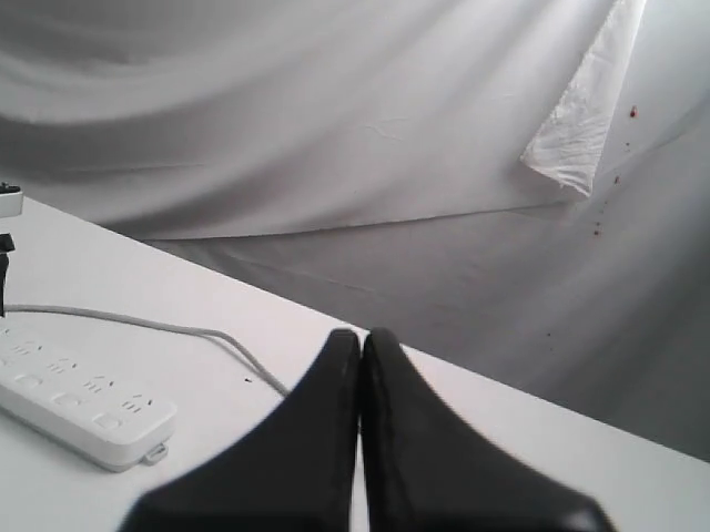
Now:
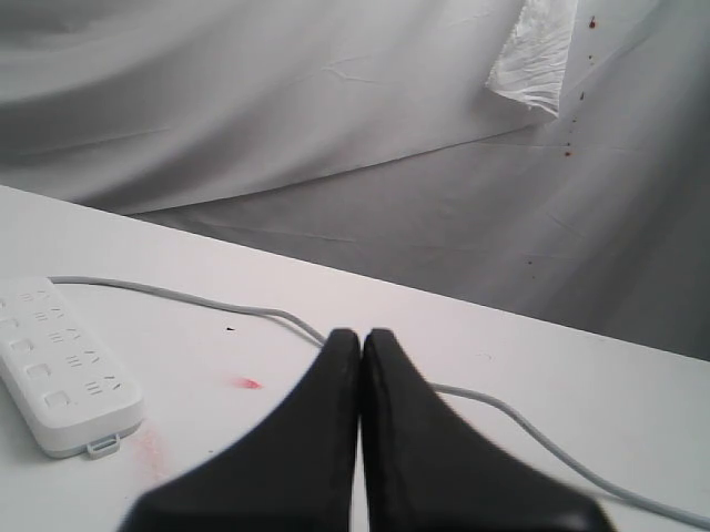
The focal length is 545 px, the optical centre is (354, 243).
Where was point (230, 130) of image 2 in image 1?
[266, 172]
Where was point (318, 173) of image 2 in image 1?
[347, 223]
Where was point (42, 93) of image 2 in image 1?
[93, 117]
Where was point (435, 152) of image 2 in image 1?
[464, 216]
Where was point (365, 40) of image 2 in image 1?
[407, 103]
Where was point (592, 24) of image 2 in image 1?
[633, 114]
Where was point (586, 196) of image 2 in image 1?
[611, 278]
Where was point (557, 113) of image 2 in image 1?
[589, 194]
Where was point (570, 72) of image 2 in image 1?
[606, 156]
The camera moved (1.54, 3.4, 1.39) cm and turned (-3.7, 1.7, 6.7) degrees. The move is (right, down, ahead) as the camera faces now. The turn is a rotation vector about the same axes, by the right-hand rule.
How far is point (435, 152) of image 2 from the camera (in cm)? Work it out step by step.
Same point in image 1: (464, 216)
Lens distortion: small
Corrected for the turn = (464, 216) rotated by (3.7, -1.7, -6.7) degrees = (442, 169)
Disparity in y = 169 − 152 = 17 px
Pixels from centre = 169 − 243 = -74 px
Depth = (focal length × move down − pixels from centre × move ahead) / disparity = (545 × 3.4 − (-74) × 1.39) / 17 = (1853 − (-102.86)) / 17 = 1955.86 / 17 = 115.1 cm
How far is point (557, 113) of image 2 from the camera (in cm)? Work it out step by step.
Same point in image 1: (589, 194)
Lens distortion: small
Corrected for the turn = (589, 194) rotated by (3.7, -1.7, -6.7) degrees = (563, 133)
Disparity in y = 133 − 113 = 20 px
Pixels from centre = 133 − 243 = -110 px
Depth = (focal length × move down − pixels from centre × move ahead) / disparity = (545 × 3.4 − (-110) × 1.39) / 20 = (1853 − (-152.9)) / 20 = 2005.9 / 20 = 100.3 cm
